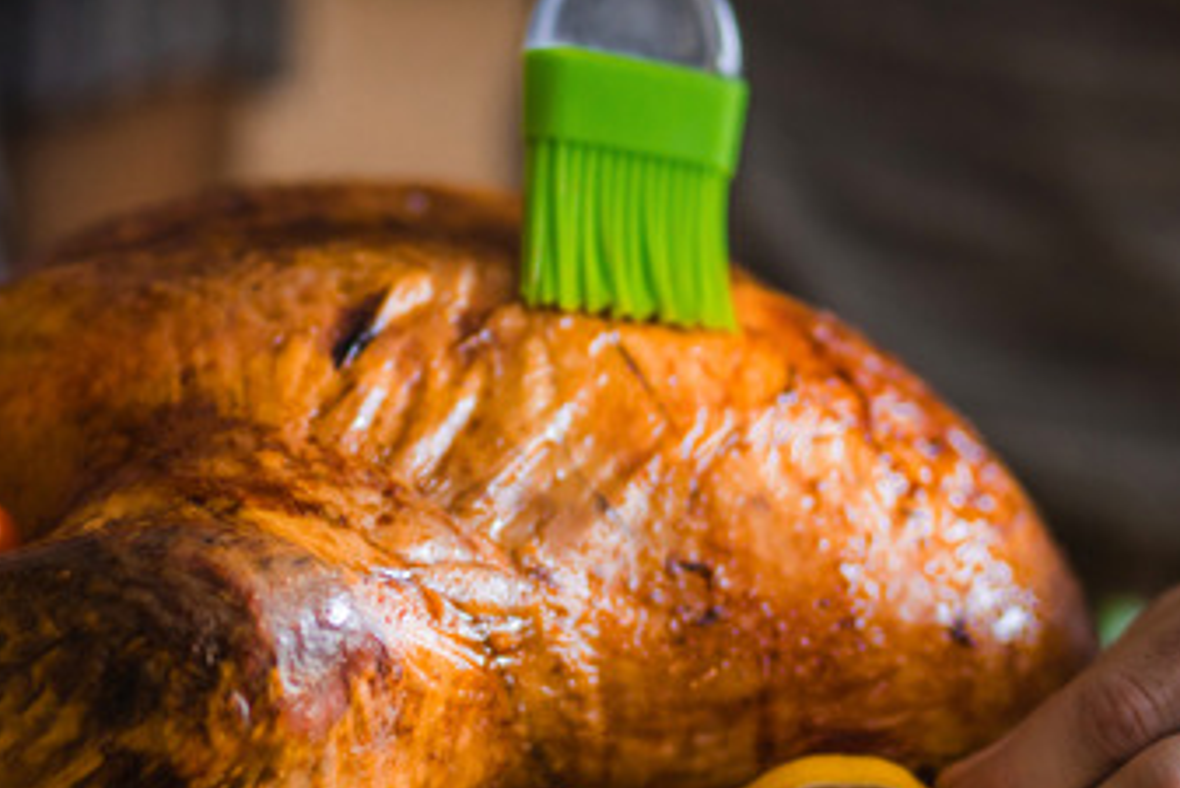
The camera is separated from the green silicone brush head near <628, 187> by 0.659m.
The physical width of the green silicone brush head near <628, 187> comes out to 0.050m.
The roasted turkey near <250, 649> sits 0.547m from the camera.
